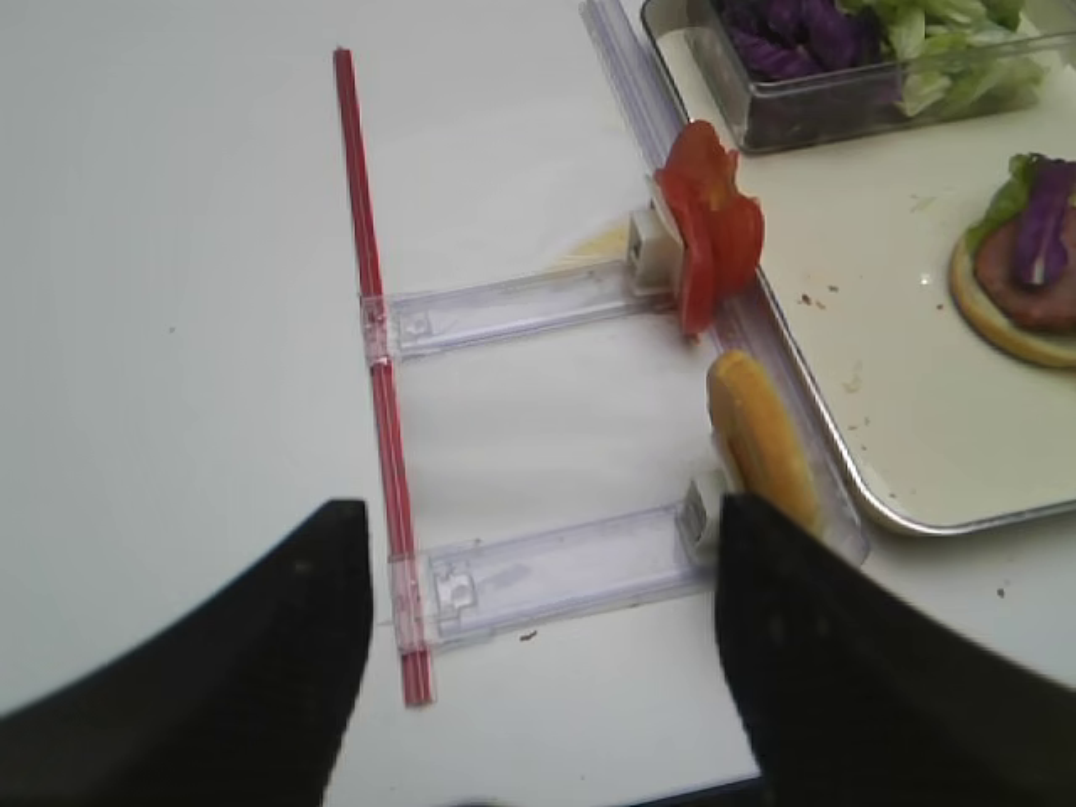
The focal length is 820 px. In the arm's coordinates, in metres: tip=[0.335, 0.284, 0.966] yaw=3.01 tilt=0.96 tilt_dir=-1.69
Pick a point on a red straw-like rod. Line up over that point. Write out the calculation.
Red straw-like rod: at (382, 379)
Spot straight below the gripper: (553, 768)
Error right in the picture ≈ -0.077 m
Error up in the picture ≈ 0.166 m
Picture right, in the arm's axes = (cos(yaw), sin(yaw)) = (cos(3.01), sin(3.01)) = (-0.991, 0.131)
Picture up, in the arm's axes = (-sin(yaw), cos(yaw)) = (-0.131, -0.991)
Move = error right × picture right + error up × picture up = -0.077 × (-0.991, 0.131) + 0.166 × (-0.131, -0.991) = (0.055, -0.175) m
Target = tip + move = (0.335, 0.284) + (0.055, -0.175) = (0.390, 0.109) m
Distance to move = √(0.055² + (-0.175)²) = 0.183 m
Already lined up (within 0.02 m)? 0.183 ≥ 0.02, so no
